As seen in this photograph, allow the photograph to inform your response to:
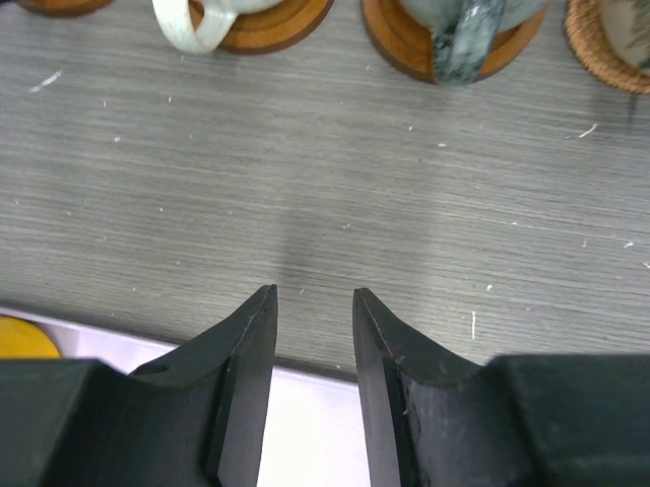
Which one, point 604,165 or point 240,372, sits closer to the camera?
point 240,372

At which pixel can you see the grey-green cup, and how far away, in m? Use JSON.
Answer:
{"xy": [462, 41], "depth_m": 0.164}

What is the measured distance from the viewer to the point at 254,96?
0.818 feet

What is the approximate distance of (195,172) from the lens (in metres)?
0.250

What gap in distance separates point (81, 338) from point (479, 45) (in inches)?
10.72

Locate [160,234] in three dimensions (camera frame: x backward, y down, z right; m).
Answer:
(-0.251, -0.008, -0.100)

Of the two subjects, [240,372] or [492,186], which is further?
[492,186]

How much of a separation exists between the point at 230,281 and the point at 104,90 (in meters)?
0.148

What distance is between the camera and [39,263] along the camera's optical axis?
0.834ft

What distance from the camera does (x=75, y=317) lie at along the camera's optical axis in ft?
0.828

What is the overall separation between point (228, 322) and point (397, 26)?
210 millimetres

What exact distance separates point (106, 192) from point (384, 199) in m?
0.176

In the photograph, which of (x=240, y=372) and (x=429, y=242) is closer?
(x=240, y=372)

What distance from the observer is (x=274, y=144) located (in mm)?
248

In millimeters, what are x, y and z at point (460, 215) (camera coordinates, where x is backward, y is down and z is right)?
(-241, -20, 85)

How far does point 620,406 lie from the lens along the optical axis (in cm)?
3.1

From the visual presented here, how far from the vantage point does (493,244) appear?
0.240 meters

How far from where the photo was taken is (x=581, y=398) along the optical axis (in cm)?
3.2
